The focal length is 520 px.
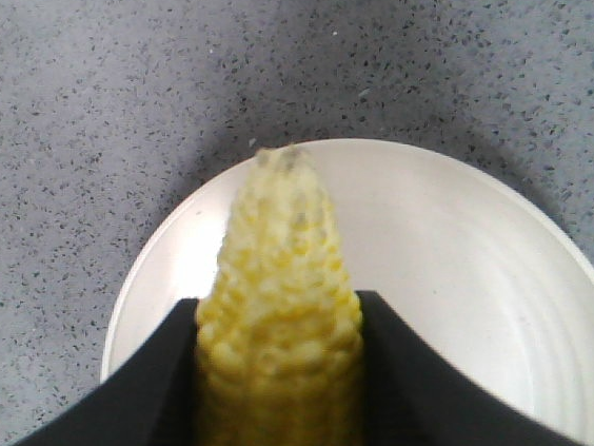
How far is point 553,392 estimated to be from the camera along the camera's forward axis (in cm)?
19.5

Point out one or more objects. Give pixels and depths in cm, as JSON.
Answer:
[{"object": "white plate", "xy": [478, 285], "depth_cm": 20.2}]

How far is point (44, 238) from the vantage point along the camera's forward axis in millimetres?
261

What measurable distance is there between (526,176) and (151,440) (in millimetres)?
183

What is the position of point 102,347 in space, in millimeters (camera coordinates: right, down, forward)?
(-94, 60, 252)

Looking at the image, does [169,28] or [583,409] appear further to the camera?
[169,28]

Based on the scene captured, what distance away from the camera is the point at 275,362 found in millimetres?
90

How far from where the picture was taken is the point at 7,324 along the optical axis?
267 millimetres

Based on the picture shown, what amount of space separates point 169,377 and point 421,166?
0.14 metres

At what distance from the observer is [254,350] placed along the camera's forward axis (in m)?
0.09

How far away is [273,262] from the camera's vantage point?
0.09m

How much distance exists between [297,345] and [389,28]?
169mm

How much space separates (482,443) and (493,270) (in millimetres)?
144

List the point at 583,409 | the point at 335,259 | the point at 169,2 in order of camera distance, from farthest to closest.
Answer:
the point at 169,2 > the point at 583,409 > the point at 335,259

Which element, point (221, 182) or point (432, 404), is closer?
point (432, 404)

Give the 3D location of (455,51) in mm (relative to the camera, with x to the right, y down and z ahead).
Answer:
(65, -70, 213)

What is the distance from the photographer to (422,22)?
216mm

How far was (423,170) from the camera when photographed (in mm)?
195
